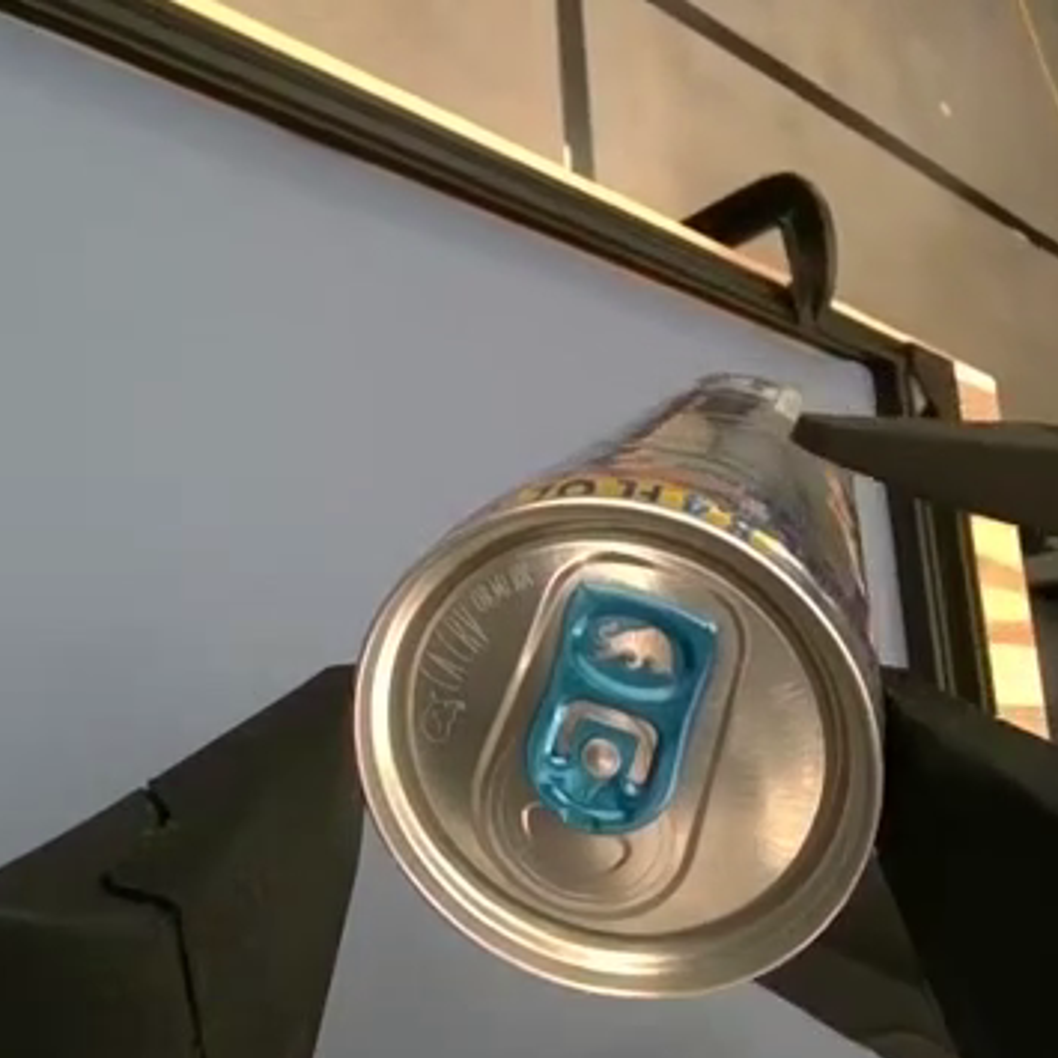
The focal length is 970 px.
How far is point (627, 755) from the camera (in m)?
0.096
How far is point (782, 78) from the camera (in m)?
2.234
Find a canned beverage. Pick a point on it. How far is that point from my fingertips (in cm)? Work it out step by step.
Where the fingertips would meet: at (614, 716), depth ~ 11.0 cm
Canned beverage: at (618, 680), depth ~ 9.5 cm
Forward = object depth - fingertip depth = 9.5 - 11.0 = -1.5 cm
Right of the fingertips ~ -0.1 cm
Down from the fingertips ~ -0.6 cm
Total distance = sqrt(forward**2 + right**2 + down**2) = sqrt((-1.5)**2 + (-0.1)**2 + (-0.6)**2) = 1.6 cm
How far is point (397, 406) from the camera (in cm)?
41.4
